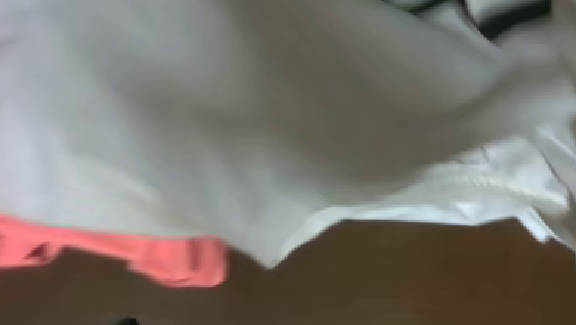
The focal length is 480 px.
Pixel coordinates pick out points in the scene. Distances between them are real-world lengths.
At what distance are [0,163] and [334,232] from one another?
0.585 ft

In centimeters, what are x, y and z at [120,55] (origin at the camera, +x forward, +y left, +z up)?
(22.9, 7.4, 4.8)

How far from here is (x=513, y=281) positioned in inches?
12.50

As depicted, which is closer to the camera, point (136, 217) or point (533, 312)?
point (136, 217)

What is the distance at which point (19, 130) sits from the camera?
0.749ft

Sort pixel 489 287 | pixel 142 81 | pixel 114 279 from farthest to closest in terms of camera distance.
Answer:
pixel 489 287, pixel 114 279, pixel 142 81

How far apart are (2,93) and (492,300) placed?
0.303m

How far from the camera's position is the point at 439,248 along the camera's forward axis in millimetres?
315

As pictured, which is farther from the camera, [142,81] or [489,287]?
[489,287]

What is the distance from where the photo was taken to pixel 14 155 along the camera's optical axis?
23.0 centimetres

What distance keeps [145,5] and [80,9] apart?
2.7cm

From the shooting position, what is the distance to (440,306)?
0.308 meters

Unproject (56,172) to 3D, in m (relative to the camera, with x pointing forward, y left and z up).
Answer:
(0.234, 0.102, -0.005)

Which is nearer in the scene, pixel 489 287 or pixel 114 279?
pixel 114 279

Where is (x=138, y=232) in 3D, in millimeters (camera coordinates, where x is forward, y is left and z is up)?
(252, 73, -35)

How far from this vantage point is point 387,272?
0.307 metres

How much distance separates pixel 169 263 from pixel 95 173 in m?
0.066

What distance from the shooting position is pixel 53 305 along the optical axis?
0.281 meters

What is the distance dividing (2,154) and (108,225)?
0.053 meters

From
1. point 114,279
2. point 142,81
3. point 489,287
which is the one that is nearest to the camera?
point 142,81

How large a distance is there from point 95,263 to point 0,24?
5.20 inches

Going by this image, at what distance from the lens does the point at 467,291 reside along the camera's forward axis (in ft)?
1.023

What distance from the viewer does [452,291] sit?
310 mm
